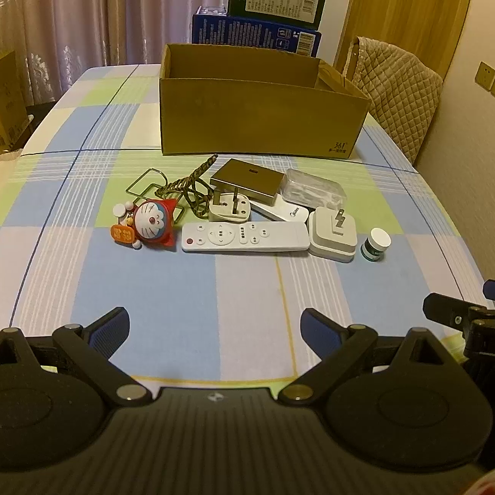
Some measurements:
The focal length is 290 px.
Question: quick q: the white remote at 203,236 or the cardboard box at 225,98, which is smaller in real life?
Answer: the white remote

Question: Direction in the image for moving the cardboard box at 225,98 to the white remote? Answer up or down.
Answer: down

